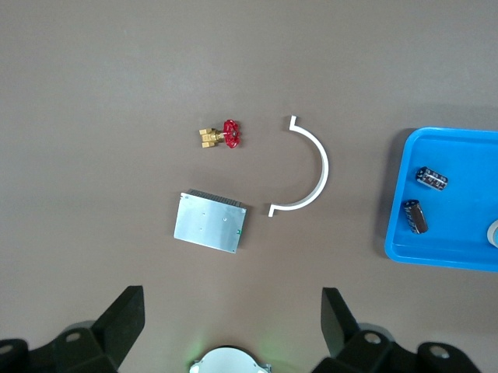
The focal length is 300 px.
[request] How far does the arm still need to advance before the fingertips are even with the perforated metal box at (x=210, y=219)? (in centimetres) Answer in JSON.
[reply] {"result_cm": 42.4}
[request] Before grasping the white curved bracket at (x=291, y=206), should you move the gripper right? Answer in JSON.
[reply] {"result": true}
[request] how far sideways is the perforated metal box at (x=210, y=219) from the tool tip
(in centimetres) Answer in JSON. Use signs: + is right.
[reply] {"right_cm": -7.1}
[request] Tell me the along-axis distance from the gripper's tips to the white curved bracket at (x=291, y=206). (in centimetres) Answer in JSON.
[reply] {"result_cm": 42.3}
